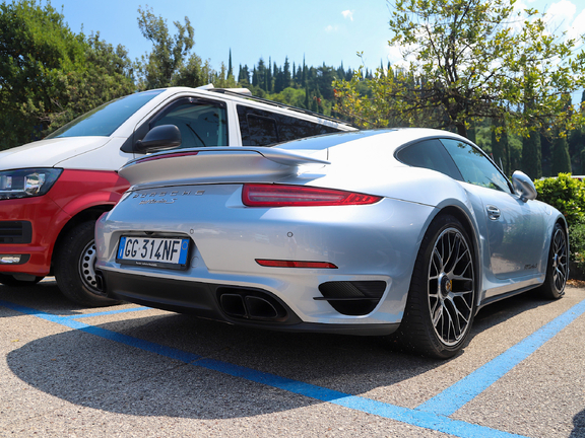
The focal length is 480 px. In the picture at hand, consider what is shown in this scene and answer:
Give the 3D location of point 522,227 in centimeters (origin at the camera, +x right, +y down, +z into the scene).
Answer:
(176, 7, 373)

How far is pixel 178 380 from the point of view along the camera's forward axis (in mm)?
2243

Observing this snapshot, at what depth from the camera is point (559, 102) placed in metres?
9.94

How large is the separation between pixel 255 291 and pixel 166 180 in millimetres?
889

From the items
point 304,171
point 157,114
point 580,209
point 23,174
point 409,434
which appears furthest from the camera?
point 580,209

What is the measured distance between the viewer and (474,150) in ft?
12.5

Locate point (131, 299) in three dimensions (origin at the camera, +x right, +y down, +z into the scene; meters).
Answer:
(-0.87, 0.43, 2.60)

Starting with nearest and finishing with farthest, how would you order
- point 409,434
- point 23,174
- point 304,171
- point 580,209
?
1. point 409,434
2. point 304,171
3. point 23,174
4. point 580,209

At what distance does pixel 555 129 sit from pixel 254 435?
11115mm

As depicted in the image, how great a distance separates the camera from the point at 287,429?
70.1 inches

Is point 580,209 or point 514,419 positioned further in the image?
point 580,209

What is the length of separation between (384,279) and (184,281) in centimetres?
94

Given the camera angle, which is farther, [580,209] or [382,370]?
[580,209]

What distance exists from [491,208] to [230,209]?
1.93 meters

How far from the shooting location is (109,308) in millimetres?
3980

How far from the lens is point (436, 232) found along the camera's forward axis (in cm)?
254

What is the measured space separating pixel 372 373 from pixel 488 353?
862mm

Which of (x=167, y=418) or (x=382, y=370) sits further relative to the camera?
(x=382, y=370)

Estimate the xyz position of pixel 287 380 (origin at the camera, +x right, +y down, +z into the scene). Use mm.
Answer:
(-22, 769, 2301)

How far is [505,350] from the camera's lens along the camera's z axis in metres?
2.92

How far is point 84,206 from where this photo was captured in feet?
12.5

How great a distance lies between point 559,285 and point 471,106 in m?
6.87

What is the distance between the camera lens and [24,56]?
955 inches
